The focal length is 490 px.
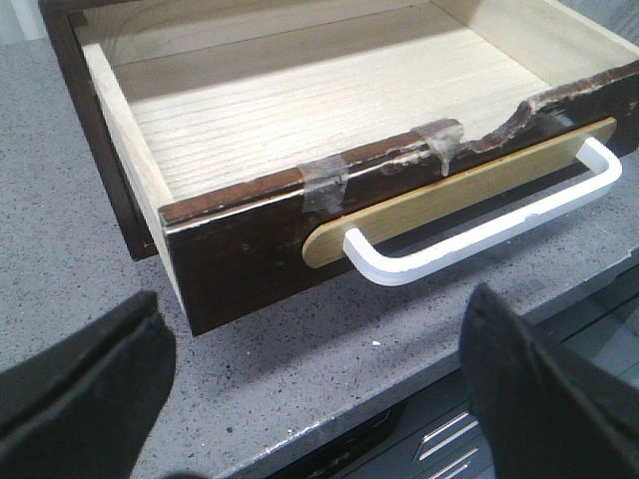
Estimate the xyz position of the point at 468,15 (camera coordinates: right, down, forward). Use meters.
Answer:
(0.127, -0.173, 0.423)

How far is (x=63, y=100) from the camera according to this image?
1.824ft

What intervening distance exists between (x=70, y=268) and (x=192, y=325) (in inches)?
8.55

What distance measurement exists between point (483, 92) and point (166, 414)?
310 mm

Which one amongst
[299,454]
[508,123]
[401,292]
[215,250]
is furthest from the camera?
[401,292]

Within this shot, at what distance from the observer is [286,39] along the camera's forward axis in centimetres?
38.9

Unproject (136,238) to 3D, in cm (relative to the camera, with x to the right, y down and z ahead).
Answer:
(-14.3, 1.6, 38.3)

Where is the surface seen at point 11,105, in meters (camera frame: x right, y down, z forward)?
(-0.343, -0.124, 0.548)

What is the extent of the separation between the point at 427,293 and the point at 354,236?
18.3 centimetres

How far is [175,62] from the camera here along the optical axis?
360 mm

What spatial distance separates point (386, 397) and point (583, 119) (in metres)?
0.210

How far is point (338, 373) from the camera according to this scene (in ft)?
1.093

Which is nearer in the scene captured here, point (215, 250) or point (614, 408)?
point (614, 408)

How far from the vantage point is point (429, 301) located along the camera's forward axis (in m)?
0.376

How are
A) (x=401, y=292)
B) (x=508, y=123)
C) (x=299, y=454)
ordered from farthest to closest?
(x=401, y=292), (x=299, y=454), (x=508, y=123)

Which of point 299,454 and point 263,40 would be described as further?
point 263,40

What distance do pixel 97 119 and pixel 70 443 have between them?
10.76 inches

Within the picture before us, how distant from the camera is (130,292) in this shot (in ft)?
1.229

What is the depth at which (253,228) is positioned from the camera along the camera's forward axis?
0.638 feet

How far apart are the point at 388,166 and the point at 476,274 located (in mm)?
223

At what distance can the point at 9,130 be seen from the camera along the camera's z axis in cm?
51.5

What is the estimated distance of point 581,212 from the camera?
0.449 m

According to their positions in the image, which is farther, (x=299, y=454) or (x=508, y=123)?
(x=299, y=454)
